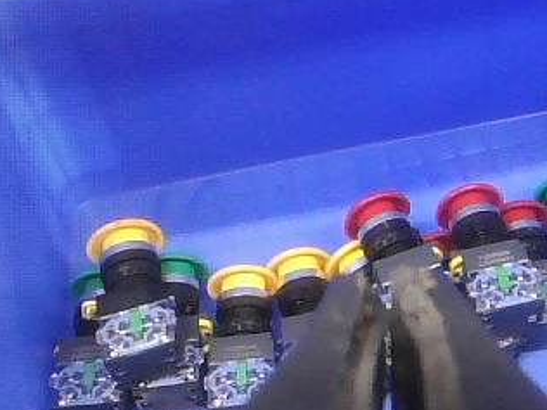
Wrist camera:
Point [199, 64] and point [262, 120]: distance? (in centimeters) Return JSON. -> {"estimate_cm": 5.7}
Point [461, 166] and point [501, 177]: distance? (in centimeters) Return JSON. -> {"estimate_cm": 2.6}
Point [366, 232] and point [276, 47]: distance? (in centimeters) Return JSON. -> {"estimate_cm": 11.7}
